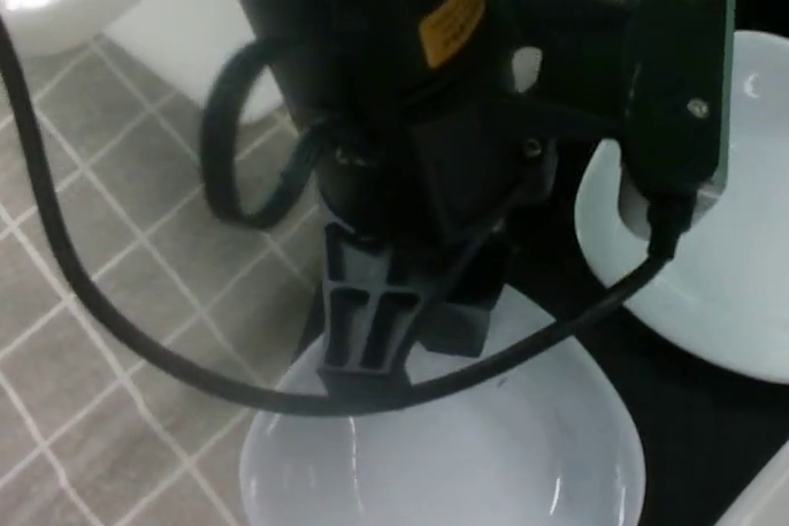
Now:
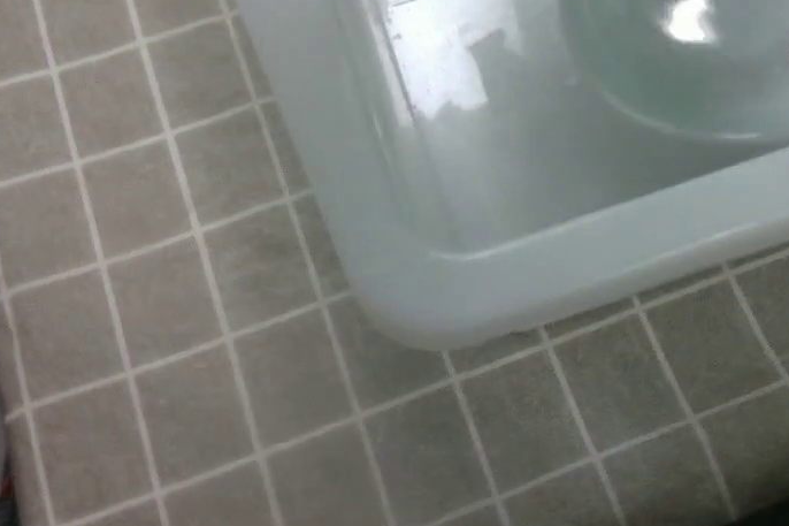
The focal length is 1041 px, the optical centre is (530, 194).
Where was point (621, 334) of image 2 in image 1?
hidden
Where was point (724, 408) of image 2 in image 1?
hidden
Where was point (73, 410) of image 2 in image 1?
out of view
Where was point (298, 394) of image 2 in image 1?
[87, 241]
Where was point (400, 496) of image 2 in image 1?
[196, 279]
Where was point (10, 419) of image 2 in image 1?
out of view
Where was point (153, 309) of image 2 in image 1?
out of view
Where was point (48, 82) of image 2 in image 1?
out of view
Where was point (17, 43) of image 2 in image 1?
out of view
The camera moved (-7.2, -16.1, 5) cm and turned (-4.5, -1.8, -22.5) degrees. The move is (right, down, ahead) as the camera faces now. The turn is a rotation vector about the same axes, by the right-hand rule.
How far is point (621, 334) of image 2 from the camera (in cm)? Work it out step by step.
Same point in image 1: hidden, so can't triangulate
Depth ~ 40.1 cm
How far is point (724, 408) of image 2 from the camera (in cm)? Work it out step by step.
Same point in image 1: hidden, so can't triangulate
Depth ~ 38.7 cm
